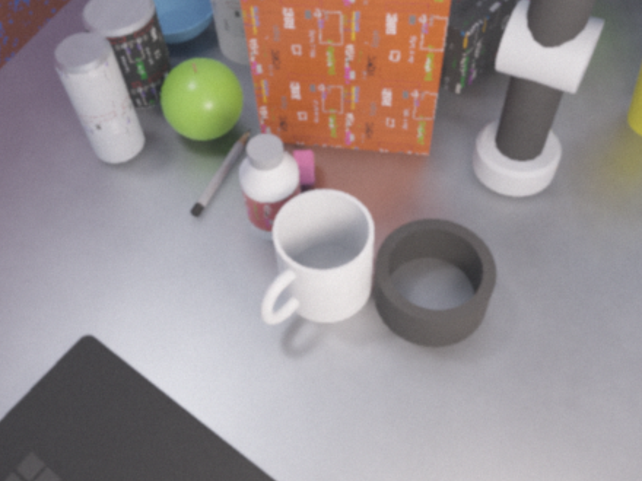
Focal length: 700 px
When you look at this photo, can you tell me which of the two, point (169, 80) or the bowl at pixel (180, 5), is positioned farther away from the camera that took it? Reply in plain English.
The bowl at pixel (180, 5) is more distant.
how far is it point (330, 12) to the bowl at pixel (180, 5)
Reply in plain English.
Roughly 0.336 m.
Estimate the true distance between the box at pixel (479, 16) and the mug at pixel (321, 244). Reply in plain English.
I get 0.272 m.
